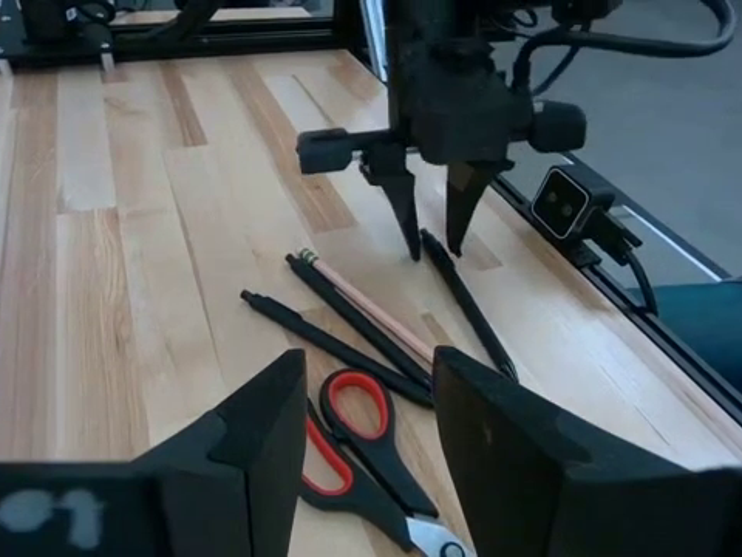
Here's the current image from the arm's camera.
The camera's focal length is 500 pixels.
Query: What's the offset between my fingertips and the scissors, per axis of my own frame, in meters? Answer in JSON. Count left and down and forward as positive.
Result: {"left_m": -0.018, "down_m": 0.120, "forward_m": 0.088}
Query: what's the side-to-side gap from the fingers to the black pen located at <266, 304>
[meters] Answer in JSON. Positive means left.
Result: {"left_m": 0.051}
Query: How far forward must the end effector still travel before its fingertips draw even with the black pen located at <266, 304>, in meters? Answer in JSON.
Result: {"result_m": 0.200}
